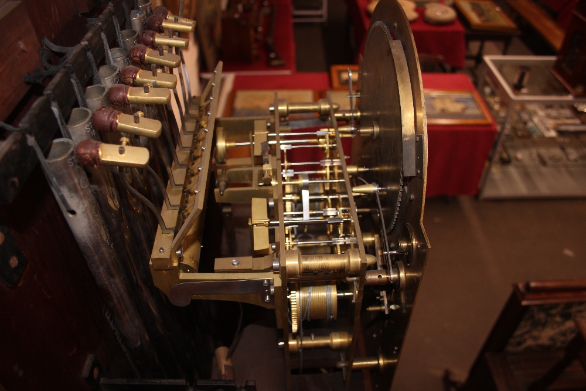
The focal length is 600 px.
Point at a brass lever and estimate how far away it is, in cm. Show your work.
Location: (111, 154)
Opposite edges: (75, 151), (149, 156)
Size in the image = √((149 - 75)² + (156 - 151)²) = 74 px
Real size ≈ 12.6 cm
Distance from the camera = focal length · real size / size in the image = 600 · 12.6 / 74 = 102.2 cm
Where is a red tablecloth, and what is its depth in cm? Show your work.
Location: (443, 141)
Opposite edges: (237, 76), (485, 159)
Size in the image = √((485 - 237)² + (159 - 76)²) = 262 px
Real size ≈ 125.0 cm
Distance from the camera = focal length · real size / size in the image = 600 · 125.0 / 262 = 286.3 cm
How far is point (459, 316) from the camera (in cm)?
255.2
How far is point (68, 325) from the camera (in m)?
1.179
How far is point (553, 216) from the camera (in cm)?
305.9
